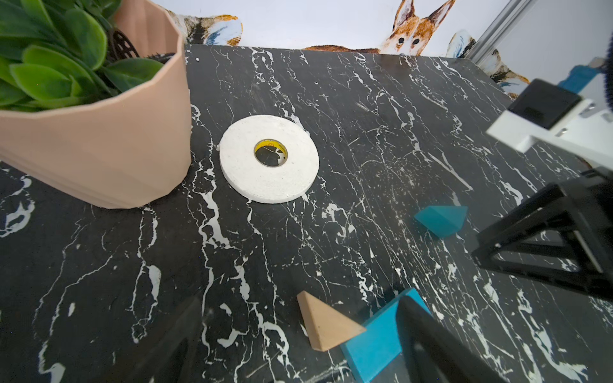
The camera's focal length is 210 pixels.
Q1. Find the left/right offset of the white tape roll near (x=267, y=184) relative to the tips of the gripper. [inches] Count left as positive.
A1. +1.4

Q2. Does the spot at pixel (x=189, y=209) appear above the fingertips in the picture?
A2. yes

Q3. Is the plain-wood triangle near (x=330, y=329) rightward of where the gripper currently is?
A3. yes

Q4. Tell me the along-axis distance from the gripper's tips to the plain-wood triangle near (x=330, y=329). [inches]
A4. 1.5

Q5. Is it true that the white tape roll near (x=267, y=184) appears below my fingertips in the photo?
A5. no

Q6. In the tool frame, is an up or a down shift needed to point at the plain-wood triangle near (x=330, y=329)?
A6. down

